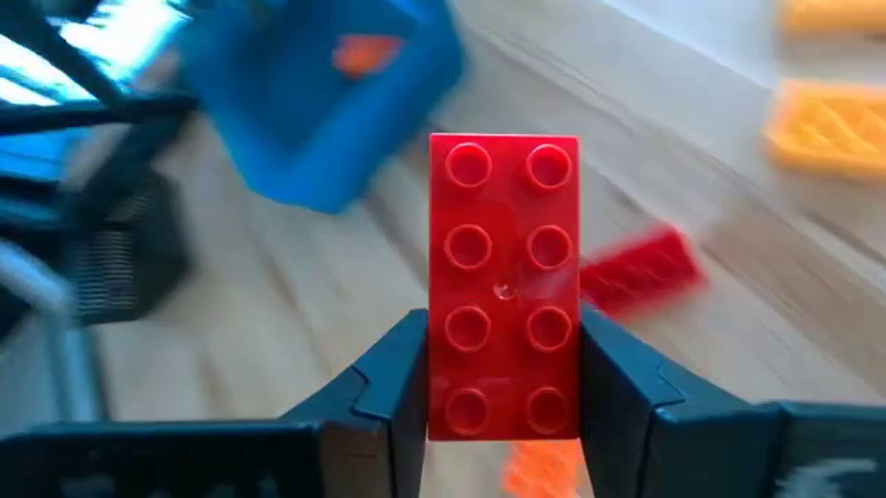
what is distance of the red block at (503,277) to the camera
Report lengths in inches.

Around 3.6 in.

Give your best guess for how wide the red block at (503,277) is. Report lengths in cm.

Around 3.1 cm.

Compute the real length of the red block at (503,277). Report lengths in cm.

Around 6.2 cm.

